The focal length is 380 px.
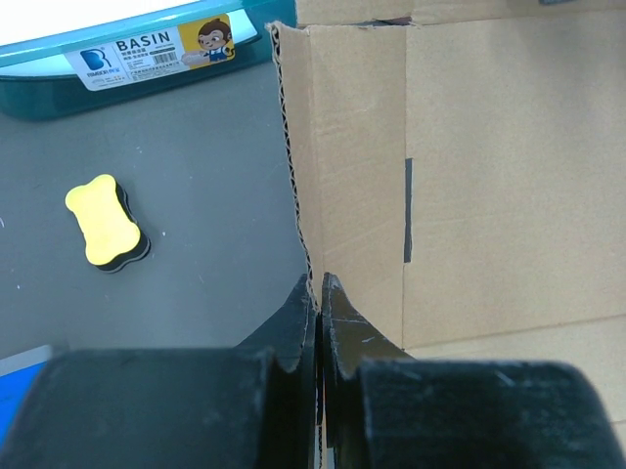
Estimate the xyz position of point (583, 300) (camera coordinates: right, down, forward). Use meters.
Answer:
(0.162, 0.040, 0.230)

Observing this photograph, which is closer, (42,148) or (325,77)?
(325,77)

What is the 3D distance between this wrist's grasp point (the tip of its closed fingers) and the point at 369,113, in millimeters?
77

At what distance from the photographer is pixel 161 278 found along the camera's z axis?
0.269 m

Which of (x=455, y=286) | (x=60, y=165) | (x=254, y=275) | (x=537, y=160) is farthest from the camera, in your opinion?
(x=60, y=165)

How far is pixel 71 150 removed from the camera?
1.048 ft

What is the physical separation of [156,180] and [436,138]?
22.3cm

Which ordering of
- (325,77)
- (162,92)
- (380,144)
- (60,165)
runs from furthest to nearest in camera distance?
1. (162,92)
2. (60,165)
3. (380,144)
4. (325,77)

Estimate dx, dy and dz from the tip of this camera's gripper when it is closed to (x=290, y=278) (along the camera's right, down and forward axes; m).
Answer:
(-0.020, 0.012, 0.119)

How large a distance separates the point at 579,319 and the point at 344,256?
16.6 cm

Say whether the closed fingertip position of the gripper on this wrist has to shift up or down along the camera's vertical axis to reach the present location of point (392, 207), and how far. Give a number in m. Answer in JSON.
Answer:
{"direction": "up", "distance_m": 0.033}

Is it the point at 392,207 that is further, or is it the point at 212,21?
the point at 212,21

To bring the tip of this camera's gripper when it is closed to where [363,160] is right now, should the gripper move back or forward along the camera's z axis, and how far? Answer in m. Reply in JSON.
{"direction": "forward", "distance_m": 0.021}

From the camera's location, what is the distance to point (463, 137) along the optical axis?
189 mm

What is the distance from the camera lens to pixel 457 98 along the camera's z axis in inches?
7.16

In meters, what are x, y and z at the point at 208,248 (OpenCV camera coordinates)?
(-0.080, 0.010, 0.279)

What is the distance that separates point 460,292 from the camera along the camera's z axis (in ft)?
0.723

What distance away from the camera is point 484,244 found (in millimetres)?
212

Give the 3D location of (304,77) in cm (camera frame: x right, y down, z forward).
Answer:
(-0.5, -5.6, 13.6)

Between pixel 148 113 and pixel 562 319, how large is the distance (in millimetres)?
357

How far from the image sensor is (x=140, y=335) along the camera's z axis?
0.252 m

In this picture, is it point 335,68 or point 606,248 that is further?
point 606,248

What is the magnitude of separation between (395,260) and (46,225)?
0.263 metres

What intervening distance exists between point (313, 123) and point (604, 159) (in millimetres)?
164

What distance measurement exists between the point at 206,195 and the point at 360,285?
0.161 meters

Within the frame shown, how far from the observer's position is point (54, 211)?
0.294 m

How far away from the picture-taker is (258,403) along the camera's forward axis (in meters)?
0.034
